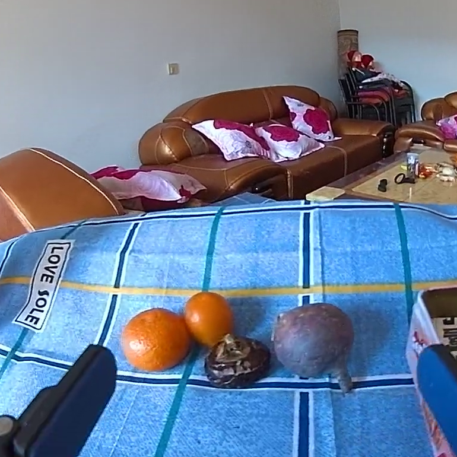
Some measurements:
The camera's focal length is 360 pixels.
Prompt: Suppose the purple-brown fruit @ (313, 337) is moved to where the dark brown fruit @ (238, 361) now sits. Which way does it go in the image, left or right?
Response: left

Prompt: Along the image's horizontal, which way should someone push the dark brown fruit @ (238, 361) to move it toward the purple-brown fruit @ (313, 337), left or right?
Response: right

